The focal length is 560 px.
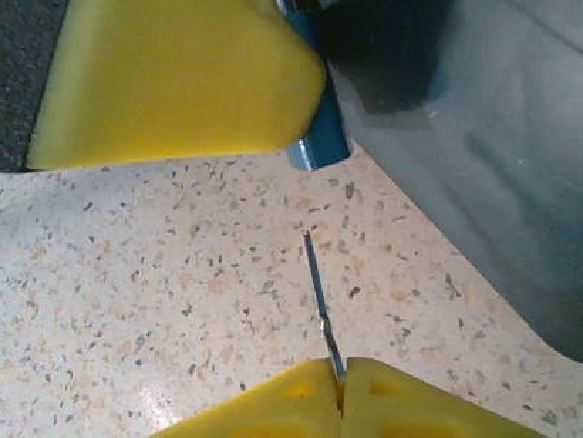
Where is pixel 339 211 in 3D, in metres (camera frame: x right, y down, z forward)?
(0.014, -0.002, 0.161)

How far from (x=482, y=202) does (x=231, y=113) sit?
5.3 centimetres

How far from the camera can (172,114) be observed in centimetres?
7.2

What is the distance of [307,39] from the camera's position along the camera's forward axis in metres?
0.089

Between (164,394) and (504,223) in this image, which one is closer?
(504,223)

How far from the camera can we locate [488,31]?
0.070m

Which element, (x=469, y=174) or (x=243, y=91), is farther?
(x=469, y=174)

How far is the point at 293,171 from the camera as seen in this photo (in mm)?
171

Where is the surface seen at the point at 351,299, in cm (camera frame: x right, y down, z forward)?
(1.7, 2.2, 15.2)

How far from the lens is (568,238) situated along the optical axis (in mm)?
84

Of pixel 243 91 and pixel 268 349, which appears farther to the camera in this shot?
pixel 268 349

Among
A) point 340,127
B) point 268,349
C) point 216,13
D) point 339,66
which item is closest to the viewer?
point 216,13

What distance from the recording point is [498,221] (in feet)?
0.334

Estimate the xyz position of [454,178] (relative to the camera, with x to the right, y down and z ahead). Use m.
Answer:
(0.032, -0.008, 0.107)

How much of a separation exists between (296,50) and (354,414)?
0.050 metres

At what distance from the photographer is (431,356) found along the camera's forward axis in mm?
139

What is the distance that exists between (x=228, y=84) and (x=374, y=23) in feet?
0.111

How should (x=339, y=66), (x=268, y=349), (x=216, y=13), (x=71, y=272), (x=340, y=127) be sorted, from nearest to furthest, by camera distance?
(x=216, y=13), (x=340, y=127), (x=339, y=66), (x=268, y=349), (x=71, y=272)

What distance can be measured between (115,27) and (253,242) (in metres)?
0.111

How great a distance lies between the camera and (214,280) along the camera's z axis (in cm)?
17.1

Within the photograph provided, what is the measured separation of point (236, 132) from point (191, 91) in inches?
0.40

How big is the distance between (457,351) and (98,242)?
12.3cm

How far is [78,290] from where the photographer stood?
192 mm
